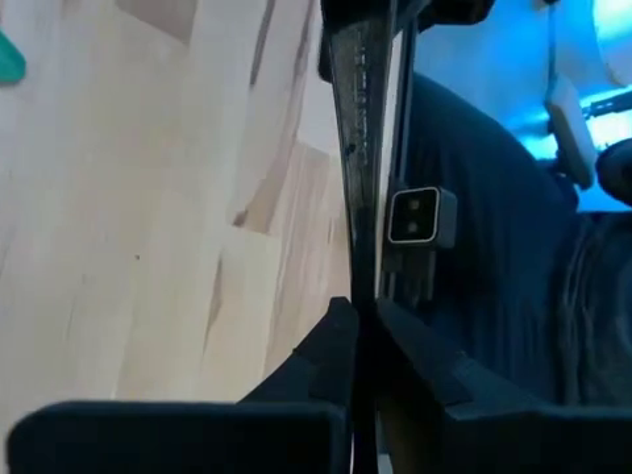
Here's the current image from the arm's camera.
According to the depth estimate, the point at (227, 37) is 11.0 inches from the camera.
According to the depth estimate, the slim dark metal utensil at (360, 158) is 3.9 inches from the camera.
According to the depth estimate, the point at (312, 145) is 12.5 inches from the camera.
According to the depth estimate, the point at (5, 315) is 7.6 inches from the camera.
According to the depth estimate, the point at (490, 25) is 82.5 inches from the camera.
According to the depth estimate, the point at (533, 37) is 94.5 inches from the camera.
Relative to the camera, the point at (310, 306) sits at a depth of 12.0 inches.
